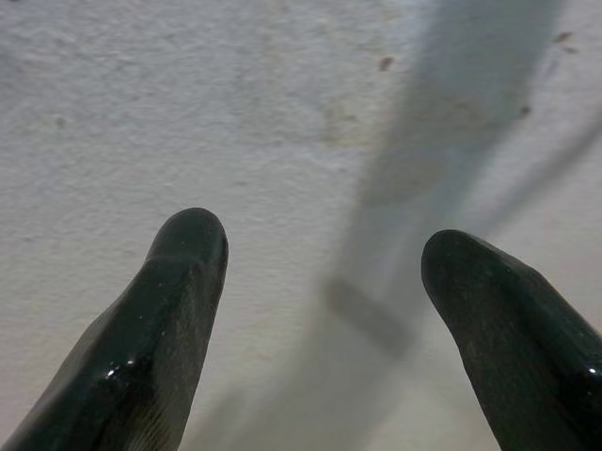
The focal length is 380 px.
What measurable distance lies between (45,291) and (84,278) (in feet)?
0.05

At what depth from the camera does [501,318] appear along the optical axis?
70 mm

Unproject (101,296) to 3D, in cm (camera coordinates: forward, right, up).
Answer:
(15.0, -8.0, -2.8)

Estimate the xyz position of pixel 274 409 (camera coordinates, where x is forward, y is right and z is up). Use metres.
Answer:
(0.245, -0.019, -0.118)

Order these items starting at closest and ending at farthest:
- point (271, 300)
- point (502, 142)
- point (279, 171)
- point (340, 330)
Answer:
point (279, 171), point (502, 142), point (271, 300), point (340, 330)

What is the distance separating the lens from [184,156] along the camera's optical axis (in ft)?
0.40

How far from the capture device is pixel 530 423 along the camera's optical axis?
0.06 metres

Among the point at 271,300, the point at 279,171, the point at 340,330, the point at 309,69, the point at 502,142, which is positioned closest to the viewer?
the point at 309,69

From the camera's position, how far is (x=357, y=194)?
0.510ft

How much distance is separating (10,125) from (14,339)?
0.09m

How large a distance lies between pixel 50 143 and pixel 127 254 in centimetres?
4.8

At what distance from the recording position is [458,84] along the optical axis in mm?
135

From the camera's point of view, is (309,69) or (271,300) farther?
(271,300)

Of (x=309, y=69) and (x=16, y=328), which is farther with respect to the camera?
(x=16, y=328)

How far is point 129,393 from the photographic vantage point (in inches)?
2.14

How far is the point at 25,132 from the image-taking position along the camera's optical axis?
10.5cm

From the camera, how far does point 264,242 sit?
157 millimetres

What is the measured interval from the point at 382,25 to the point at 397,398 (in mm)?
254

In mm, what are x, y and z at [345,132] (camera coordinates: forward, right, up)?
(135, 15, 33)

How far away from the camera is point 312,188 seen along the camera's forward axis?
146 mm

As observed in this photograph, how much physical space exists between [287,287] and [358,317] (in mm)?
52

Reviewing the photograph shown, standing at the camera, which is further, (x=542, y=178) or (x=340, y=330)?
(x=340, y=330)
